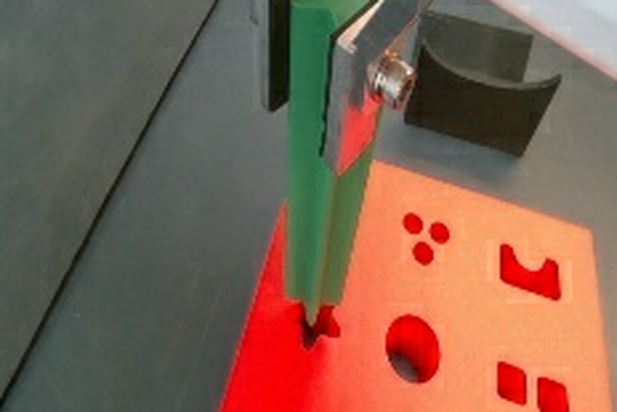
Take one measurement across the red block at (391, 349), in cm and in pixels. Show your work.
Real size ≈ 23.7 cm
Opposite edges: (240, 349), (602, 349)
Size in the image = 602 − 240 = 362 px
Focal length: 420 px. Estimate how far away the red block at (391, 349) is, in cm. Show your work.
Distance from the camera = focal length × real size / size in the image = 420 × 23.7 / 362 = 27.5 cm
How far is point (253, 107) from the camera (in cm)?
44.2
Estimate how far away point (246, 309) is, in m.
0.336
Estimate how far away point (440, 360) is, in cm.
26.8
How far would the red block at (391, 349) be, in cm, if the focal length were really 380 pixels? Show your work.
Distance from the camera = focal length × real size / size in the image = 380 × 23.7 / 362 = 24.9 cm
